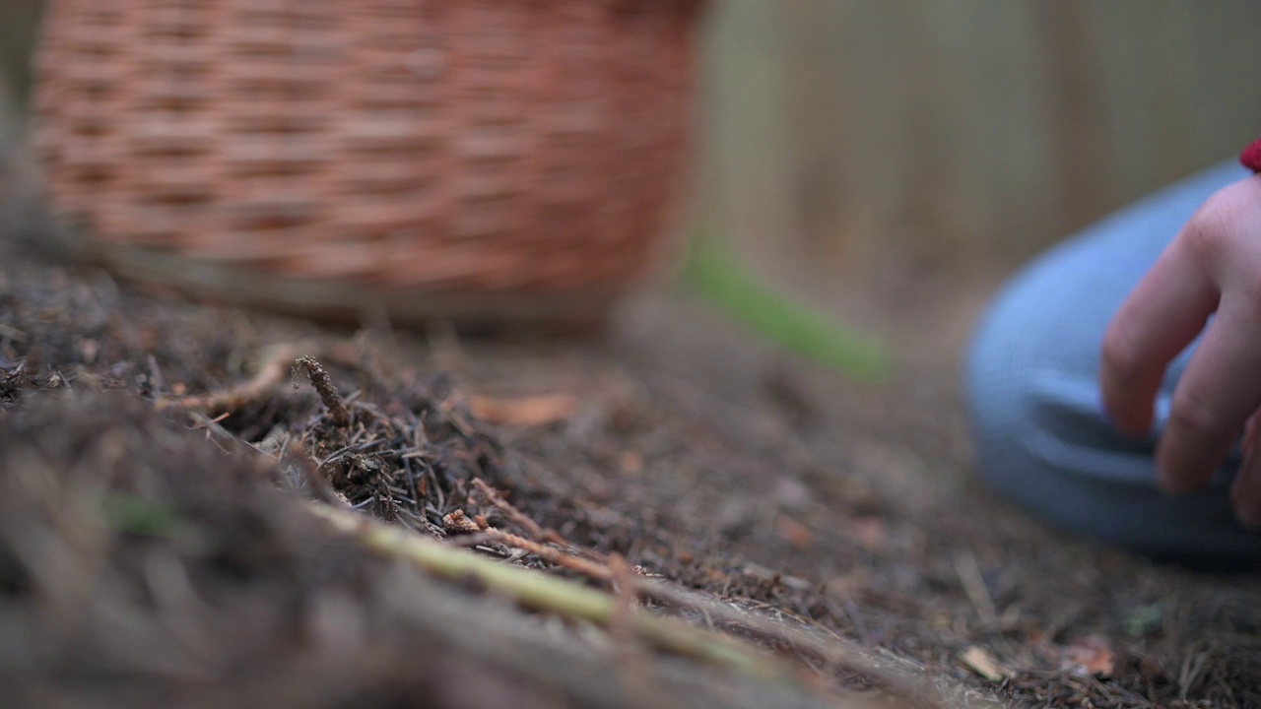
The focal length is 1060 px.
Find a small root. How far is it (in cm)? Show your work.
Pixel: (238, 391)
Endpoints: (159, 411), (297, 354)
Apparent span = sqrt((297 - 159)^2 + (411 - 354)^2) = 149 px
Actual span ≈ 4.7 cm
Depth = focal length * actual span / apparent span = 1060 * 4.7 / 149 = 33.4 cm
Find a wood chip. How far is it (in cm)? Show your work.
Pixel: (523, 409)
Endpoints: (469, 409), (576, 408)
Apparent span = sqrt((576 - 469)^2 + (409 - 408)^2) = 107 px
Actual span ≈ 4.8 cm
Depth = focal length * actual span / apparent span = 1060 * 4.8 / 107 = 47.6 cm
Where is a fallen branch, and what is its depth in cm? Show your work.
Pixel: (554, 595)
Endpoints: (311, 507), (792, 677)
Apparent span = sqrt((792 - 311)^2 + (677 - 507)^2) = 510 px
Actual span ≈ 10.9 cm
Depth = focal length * actual span / apparent span = 1060 * 10.9 / 510 = 22.7 cm
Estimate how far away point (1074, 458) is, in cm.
49.8
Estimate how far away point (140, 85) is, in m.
0.494
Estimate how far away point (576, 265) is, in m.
0.601
